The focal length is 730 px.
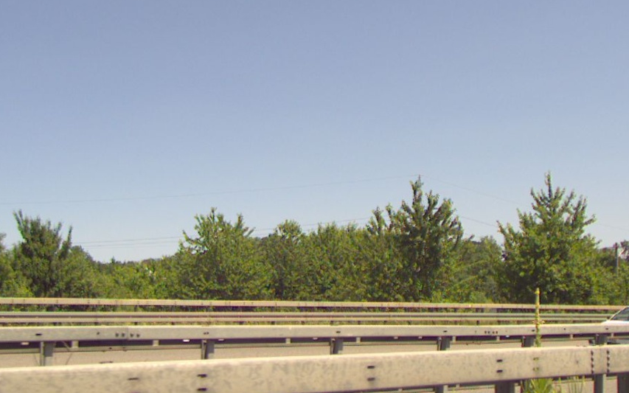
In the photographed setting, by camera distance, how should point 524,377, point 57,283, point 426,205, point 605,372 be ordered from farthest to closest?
point 57,283 > point 426,205 > point 605,372 > point 524,377

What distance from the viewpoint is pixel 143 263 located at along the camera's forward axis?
1890 inches

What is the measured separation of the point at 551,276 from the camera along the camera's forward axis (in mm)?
39275

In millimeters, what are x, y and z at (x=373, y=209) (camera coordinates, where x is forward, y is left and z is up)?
(34480, -2723, -649)

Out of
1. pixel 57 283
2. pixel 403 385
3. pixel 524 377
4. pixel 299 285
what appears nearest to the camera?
pixel 403 385

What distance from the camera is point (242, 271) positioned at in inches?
1863

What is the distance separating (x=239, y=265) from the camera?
154 feet

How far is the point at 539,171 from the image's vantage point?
1625 inches

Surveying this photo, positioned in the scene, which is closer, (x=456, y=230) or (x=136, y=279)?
(x=456, y=230)

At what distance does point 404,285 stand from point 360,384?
99.3 feet

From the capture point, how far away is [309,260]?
166 ft

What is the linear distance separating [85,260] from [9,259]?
4579mm

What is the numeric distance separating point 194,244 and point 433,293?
2030 cm

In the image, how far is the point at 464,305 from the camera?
116 feet

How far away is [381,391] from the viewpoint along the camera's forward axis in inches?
151

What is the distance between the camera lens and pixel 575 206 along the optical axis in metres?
40.7

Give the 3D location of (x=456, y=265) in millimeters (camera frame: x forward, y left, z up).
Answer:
(36022, -6838, -3291)

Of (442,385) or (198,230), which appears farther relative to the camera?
(198,230)

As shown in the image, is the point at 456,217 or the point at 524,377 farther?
the point at 456,217

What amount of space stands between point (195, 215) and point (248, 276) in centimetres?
546

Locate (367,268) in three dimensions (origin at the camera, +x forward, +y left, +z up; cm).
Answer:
(3495, -252, -331)

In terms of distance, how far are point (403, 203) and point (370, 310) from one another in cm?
792

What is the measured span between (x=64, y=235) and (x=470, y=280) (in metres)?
23.3
